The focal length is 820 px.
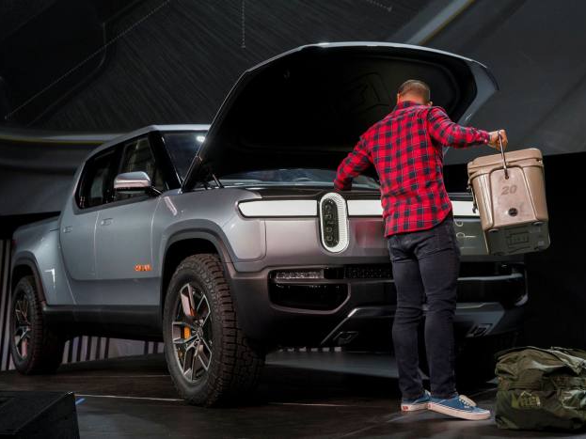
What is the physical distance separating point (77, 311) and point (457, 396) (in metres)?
2.96

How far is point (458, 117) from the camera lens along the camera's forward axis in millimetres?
4760

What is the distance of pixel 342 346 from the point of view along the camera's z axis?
4.07m

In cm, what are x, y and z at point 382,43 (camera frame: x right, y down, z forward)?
(44, -88, 407)

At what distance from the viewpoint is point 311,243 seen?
3.83m

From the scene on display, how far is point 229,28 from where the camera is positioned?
25.5ft

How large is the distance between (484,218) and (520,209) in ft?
0.56

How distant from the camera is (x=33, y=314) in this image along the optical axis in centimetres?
619

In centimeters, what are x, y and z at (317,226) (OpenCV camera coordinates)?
(12, 3, 385)

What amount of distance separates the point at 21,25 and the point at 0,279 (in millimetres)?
4434

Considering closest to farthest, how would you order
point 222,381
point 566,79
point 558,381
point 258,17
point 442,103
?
1. point 558,381
2. point 222,381
3. point 442,103
4. point 566,79
5. point 258,17

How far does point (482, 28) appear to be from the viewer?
6.31 m

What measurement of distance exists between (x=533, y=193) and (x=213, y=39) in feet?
16.3

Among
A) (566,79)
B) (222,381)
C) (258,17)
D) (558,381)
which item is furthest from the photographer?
(258,17)

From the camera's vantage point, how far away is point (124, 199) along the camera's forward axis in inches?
202

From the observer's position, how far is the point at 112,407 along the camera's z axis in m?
4.37

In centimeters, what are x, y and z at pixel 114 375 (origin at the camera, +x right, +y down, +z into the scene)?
(-139, 121, 634)

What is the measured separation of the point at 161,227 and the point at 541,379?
222 centimetres

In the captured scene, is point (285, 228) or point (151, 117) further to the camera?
point (151, 117)

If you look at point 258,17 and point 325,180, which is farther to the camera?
point 258,17

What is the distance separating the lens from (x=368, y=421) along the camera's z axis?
361 centimetres

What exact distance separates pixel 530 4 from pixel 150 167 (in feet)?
10.3

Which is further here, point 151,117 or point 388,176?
point 151,117
